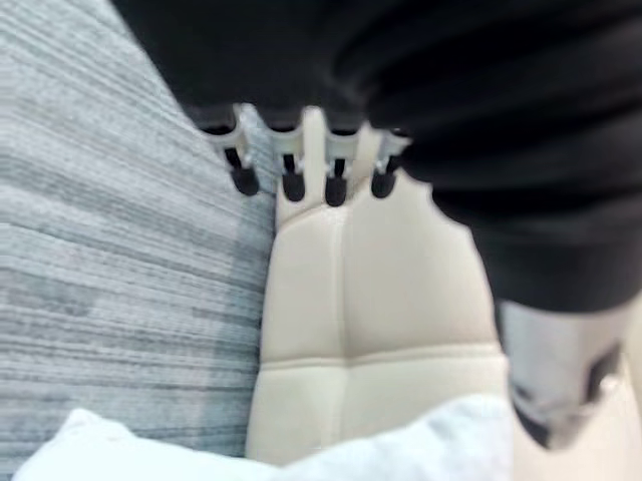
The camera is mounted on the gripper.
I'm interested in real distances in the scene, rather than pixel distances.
[request] What distance separates point (618, 331) from point (342, 66)?
[reply] around 0.100 m
[request] If I'm looking through this camera, how far away is point (173, 41)?
[reply] around 0.063 m
[request] Give me the depth of point (517, 309).
[reply] around 0.088 m
[request] Along the viewing direction, how far away is point (502, 429)?
[reply] around 0.174 m
[request] How far from the camera would you say point (342, 66) is?
[reply] around 0.060 m
